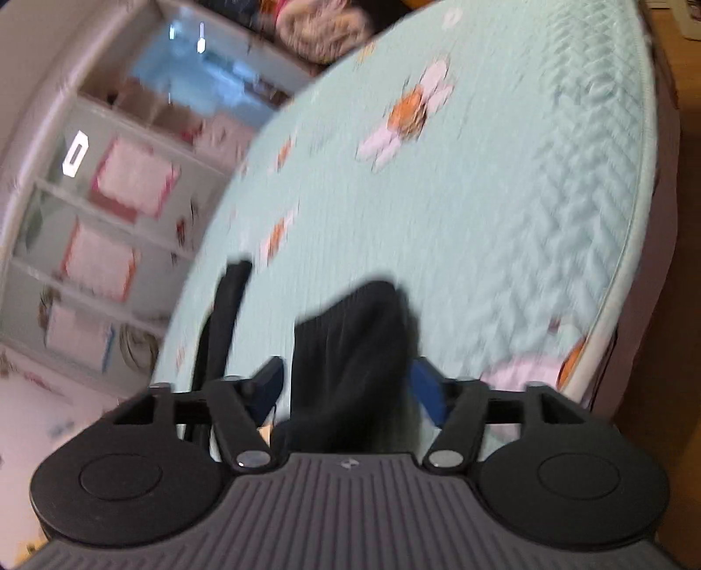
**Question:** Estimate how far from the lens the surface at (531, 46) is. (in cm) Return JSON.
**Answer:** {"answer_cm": 17.2}

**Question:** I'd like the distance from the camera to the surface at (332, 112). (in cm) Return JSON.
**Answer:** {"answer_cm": 42.9}

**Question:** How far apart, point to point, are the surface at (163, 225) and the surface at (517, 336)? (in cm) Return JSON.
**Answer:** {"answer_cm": 247.0}

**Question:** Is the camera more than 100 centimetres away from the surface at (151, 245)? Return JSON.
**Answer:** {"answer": true}

